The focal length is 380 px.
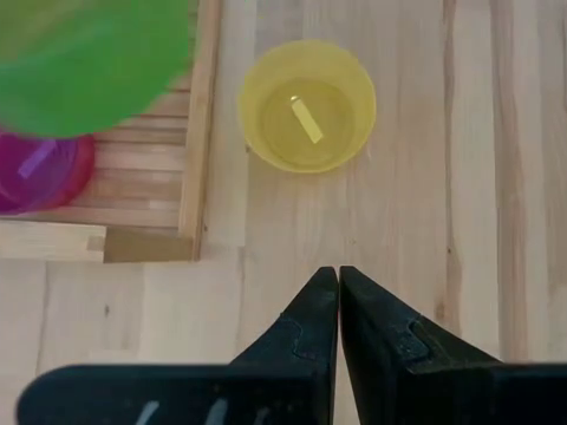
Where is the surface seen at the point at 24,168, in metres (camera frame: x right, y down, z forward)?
(-0.244, -0.042, 0.372)

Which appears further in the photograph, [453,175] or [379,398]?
[453,175]

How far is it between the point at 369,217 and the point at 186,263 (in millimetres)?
177

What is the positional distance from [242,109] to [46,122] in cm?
21.5

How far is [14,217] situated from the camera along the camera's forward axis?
1.225 ft

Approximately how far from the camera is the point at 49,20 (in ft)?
0.44

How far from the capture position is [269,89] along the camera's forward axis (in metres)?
0.36

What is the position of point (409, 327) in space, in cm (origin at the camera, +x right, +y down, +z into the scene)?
(2.2, 2.0, 6.5)

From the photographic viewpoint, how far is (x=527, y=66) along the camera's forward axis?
1.195 ft

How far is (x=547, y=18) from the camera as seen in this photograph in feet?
1.21

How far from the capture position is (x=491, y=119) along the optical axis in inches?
14.19

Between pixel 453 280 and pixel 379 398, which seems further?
pixel 453 280

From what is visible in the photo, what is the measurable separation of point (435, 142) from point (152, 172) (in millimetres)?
273

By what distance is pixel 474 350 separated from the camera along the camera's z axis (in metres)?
0.06

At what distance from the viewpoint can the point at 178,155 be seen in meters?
0.37

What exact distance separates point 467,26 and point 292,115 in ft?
0.65

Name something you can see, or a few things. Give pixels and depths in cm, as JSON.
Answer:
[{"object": "purple bowl", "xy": [10, 165], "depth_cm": 37.2}]
